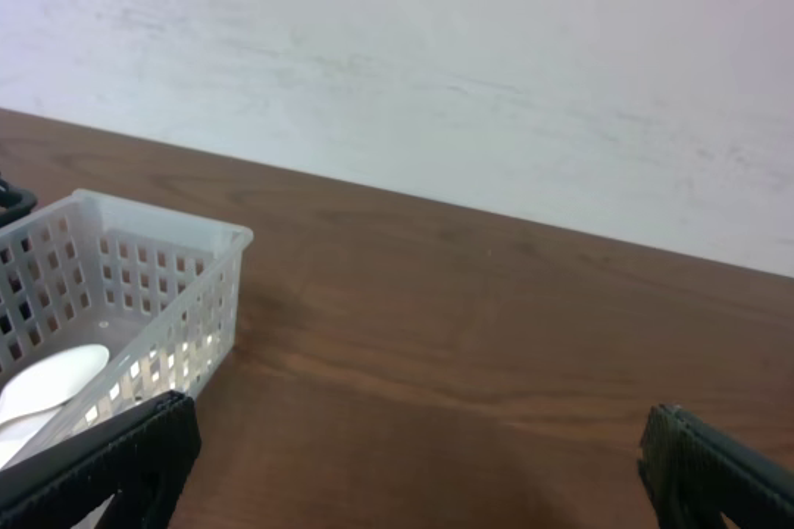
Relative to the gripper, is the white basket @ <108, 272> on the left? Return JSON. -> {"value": true}
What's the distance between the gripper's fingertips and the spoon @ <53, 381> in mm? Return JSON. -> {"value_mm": 286}
